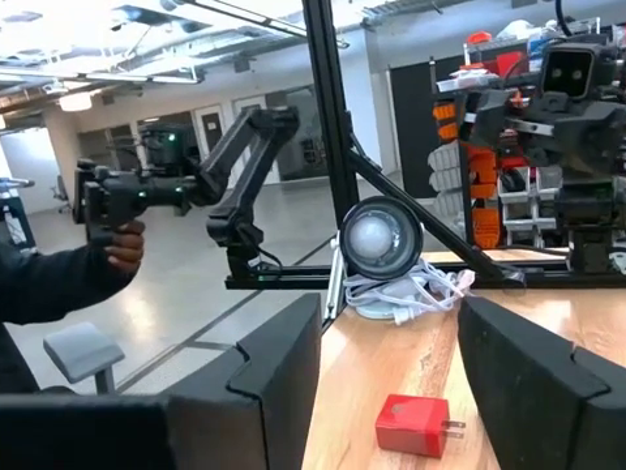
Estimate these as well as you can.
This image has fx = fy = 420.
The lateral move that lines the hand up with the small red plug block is 4.4 centimeters right.
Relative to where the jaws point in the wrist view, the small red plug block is 21.9 centimeters down.
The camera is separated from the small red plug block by 35.5 centimeters.
